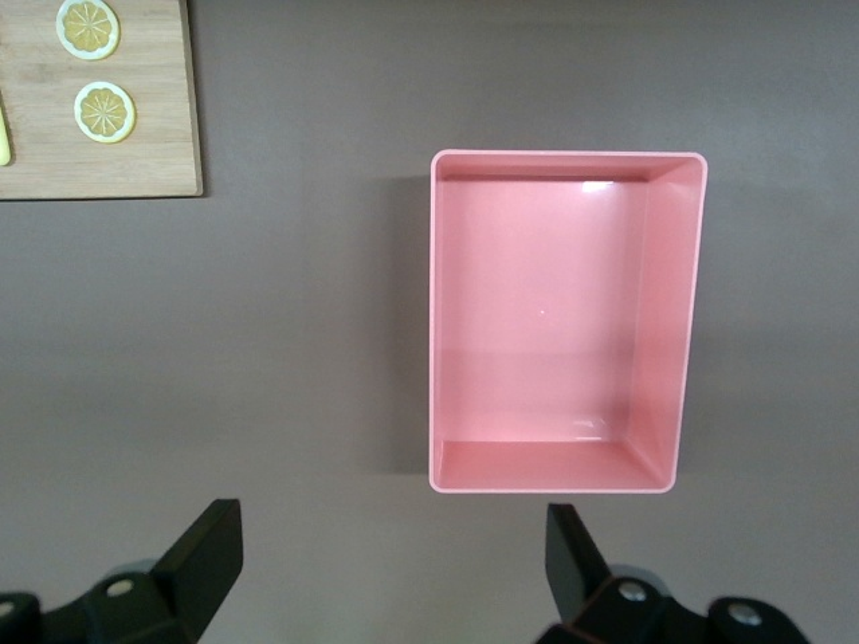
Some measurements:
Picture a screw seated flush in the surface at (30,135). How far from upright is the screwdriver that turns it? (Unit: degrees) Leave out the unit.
3
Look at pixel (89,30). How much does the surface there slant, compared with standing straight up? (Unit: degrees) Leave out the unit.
88
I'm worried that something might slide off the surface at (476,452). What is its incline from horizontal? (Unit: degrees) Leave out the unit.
88
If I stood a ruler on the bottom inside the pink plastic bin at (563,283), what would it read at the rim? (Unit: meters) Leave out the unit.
0.098
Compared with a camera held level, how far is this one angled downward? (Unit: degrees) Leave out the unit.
79
